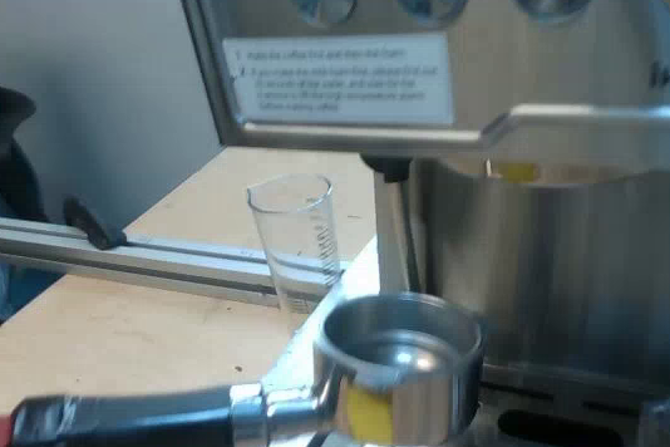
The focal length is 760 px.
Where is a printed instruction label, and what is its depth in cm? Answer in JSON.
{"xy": [315, 79], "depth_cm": 22.8}
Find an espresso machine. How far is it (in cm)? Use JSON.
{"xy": [541, 133], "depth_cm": 20.8}
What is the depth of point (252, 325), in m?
0.560
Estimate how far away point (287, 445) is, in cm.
38.0
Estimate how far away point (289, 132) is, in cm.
24.3
